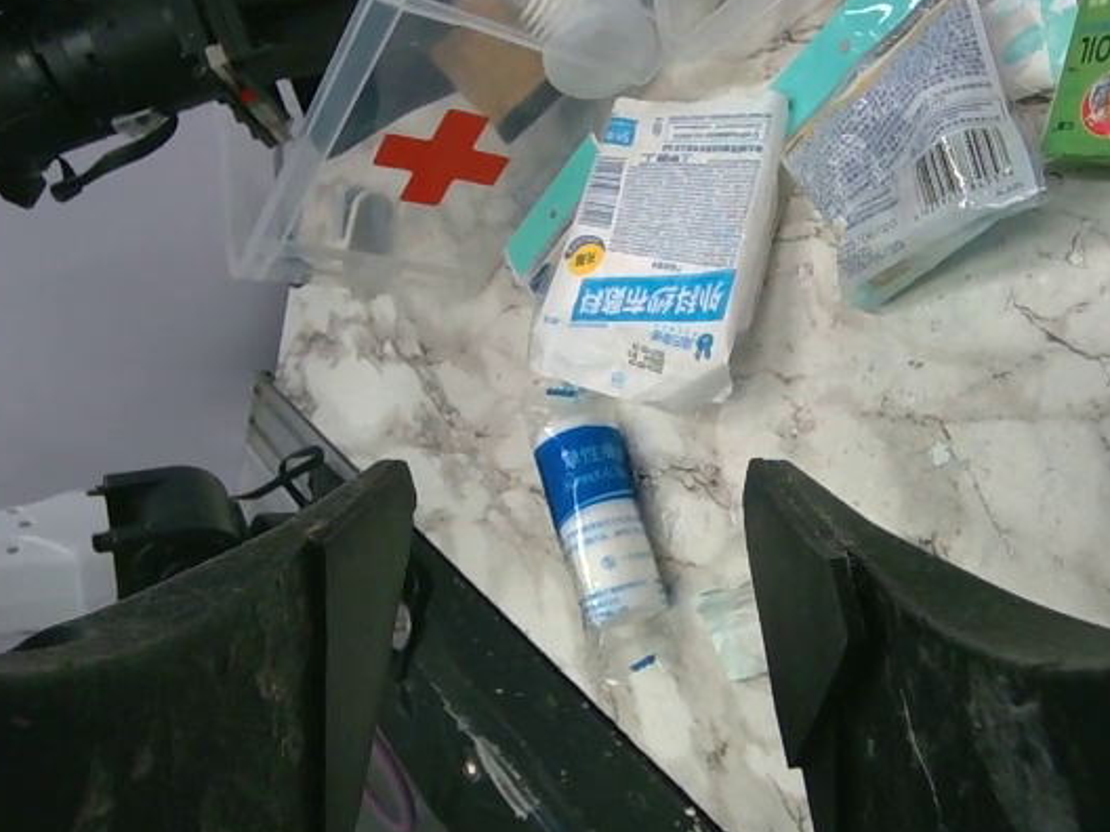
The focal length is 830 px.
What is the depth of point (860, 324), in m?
0.257
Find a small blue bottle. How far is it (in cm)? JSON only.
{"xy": [602, 522], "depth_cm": 30.9}
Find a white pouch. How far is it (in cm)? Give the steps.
Location: (665, 244)
Edges: (621, 397), (709, 101)
Size in the image = sqrt((709 - 621)**2 + (397 - 101)**2) = 309 px
Actual size ~ 10.9 cm
Distance from the camera = focal length * actual size / size in the image = 830 * 10.9 / 309 = 29.3 cm
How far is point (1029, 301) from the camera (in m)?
0.216
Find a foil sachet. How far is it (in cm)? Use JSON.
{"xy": [911, 129], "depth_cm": 22.1}
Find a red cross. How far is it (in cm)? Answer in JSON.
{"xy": [440, 156], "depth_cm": 35.9}
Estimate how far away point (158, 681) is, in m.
0.064
